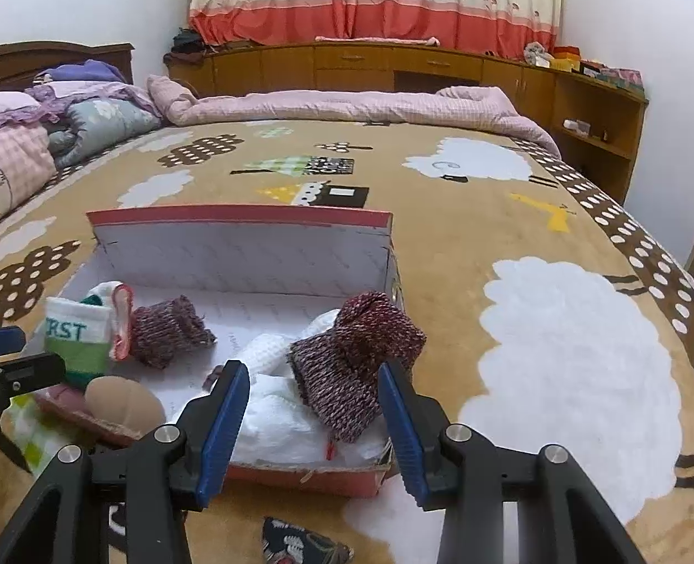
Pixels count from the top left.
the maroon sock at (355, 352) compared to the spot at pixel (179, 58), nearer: the maroon sock at (355, 352)
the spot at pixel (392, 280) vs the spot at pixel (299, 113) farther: the spot at pixel (299, 113)
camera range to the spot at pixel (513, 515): 151 mm
